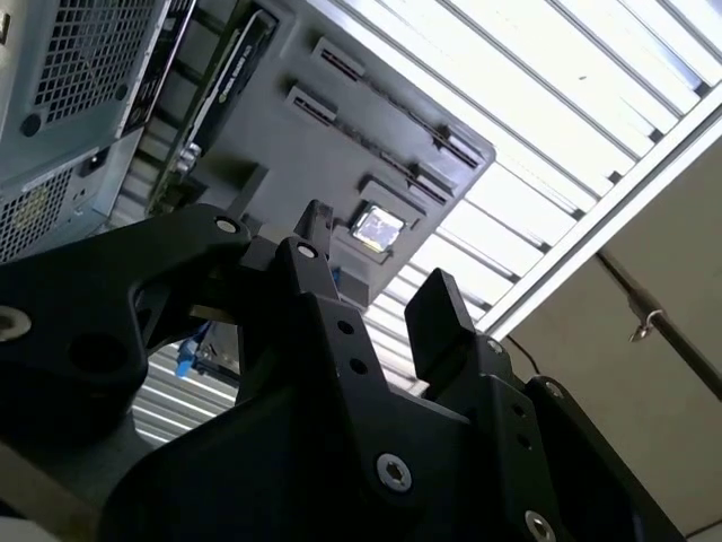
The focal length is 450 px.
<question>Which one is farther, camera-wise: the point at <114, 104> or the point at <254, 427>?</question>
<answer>The point at <114, 104></answer>
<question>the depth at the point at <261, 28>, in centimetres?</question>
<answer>Roughly 24.6 cm</answer>
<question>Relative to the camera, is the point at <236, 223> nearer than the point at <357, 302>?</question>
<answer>Yes</answer>
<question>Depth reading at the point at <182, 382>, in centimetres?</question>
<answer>Roughly 49.7 cm</answer>
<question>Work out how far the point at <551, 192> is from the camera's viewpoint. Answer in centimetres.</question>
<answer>Roughly 37.1 cm</answer>
